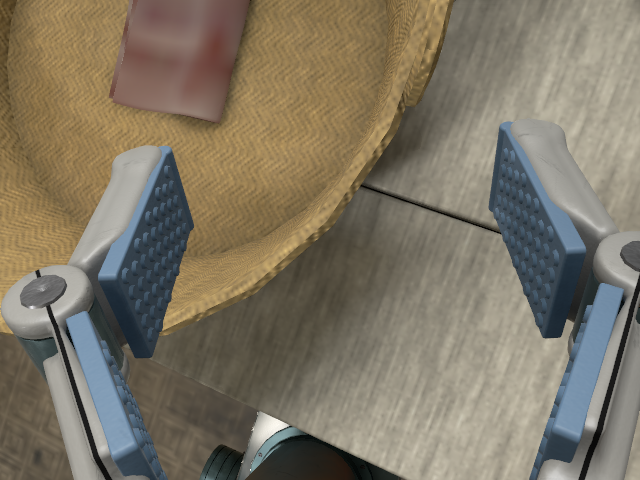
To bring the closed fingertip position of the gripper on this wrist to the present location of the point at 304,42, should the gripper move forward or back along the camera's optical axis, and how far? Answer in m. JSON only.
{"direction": "forward", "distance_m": 0.315}

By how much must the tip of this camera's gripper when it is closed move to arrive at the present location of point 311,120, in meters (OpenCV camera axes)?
(-0.010, -0.082, 0.314)

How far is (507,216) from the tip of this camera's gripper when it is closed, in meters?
0.039

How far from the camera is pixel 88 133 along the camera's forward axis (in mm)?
503

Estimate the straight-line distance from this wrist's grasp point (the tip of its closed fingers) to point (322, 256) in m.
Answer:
0.319

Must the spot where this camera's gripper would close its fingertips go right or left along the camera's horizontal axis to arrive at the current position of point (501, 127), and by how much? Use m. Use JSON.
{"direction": "right", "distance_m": 0.037}

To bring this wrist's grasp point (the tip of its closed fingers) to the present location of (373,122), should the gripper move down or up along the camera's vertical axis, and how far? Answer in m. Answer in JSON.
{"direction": "up", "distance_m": 0.061}

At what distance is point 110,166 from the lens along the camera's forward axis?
49.7 cm

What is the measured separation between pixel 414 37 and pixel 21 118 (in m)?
0.391

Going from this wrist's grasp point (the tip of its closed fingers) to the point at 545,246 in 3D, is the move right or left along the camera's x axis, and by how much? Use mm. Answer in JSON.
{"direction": "right", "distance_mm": 38}

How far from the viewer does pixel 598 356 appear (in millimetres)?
82

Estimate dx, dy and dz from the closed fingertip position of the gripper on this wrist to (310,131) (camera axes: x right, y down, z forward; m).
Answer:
(-0.011, -0.073, 0.314)

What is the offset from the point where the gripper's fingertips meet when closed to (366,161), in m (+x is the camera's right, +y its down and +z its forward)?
(0.020, -0.030, 0.162)

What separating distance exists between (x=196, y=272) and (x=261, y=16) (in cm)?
20.9

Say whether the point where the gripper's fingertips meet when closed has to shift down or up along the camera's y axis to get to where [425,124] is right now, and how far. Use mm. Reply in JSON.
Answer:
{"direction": "up", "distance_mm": 76}

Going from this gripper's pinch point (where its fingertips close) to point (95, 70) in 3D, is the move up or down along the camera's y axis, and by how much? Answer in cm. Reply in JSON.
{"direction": "up", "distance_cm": 13.6}

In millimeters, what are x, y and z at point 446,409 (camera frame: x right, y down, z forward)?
(93, 125, 428)

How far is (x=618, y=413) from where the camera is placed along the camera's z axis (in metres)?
0.082

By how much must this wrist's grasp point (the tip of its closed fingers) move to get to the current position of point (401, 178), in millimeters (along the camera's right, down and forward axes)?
(58, -36, 302)
